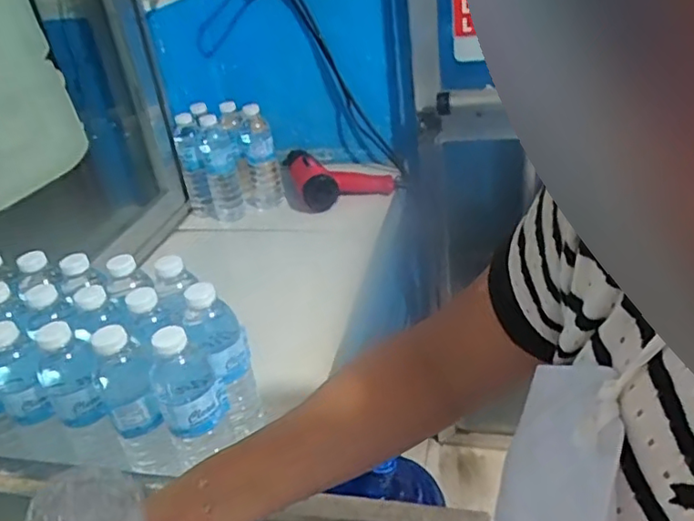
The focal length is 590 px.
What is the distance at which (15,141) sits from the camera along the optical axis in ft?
2.580

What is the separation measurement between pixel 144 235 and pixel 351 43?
578 millimetres

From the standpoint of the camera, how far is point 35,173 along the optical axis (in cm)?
86.4

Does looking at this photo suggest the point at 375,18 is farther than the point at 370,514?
Yes

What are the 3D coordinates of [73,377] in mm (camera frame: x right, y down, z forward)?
(-295, 126, 639)

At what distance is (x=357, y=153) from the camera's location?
4.274 ft

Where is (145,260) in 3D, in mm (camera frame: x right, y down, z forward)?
(-362, 1, 1067)

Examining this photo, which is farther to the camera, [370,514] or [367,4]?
[367,4]

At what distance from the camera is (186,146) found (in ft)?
3.715

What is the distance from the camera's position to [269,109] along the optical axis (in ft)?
3.863

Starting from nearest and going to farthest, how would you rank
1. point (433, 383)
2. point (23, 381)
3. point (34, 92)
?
point (433, 383) < point (23, 381) < point (34, 92)

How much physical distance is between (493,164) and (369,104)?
1.233 ft

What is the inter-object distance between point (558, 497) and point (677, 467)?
0.064 m

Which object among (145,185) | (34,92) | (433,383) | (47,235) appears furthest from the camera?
(145,185)

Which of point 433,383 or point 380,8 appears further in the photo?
point 380,8

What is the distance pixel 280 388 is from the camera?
1.291m

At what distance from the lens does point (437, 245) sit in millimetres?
1464

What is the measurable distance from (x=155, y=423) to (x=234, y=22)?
35.23 inches

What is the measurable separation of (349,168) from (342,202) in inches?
2.99

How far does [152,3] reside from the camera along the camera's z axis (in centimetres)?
102.6

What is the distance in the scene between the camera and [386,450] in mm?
448

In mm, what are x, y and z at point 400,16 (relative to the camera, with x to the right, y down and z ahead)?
(108, -494, 1203)

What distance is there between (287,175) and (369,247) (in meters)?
0.245
